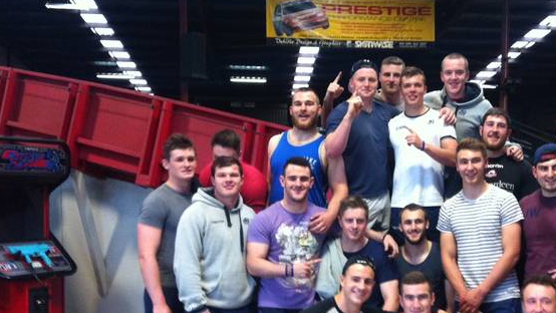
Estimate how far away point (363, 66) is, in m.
5.330
